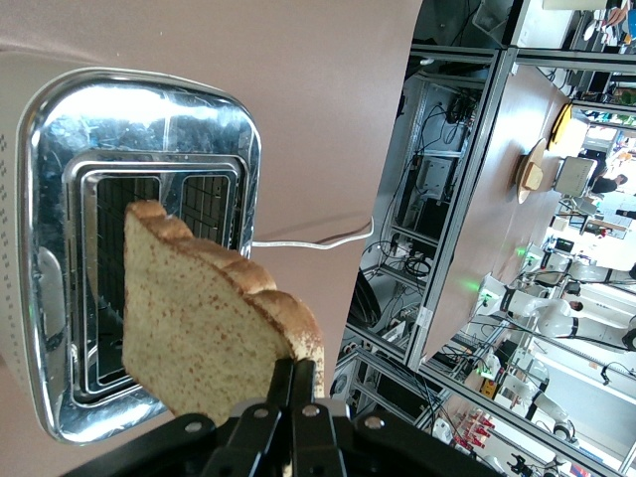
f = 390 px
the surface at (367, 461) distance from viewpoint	11 cm.
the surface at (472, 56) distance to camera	120 cm.
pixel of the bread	(204, 329)
